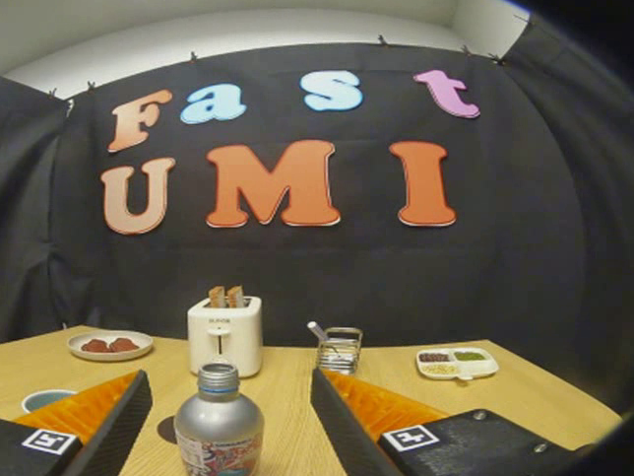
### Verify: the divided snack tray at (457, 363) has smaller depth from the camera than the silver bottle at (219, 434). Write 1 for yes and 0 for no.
0

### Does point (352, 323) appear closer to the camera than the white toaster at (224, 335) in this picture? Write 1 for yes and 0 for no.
0

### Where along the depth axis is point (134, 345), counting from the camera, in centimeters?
64.4 cm

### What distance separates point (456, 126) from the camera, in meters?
0.903 m

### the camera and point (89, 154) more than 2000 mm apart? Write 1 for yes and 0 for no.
0

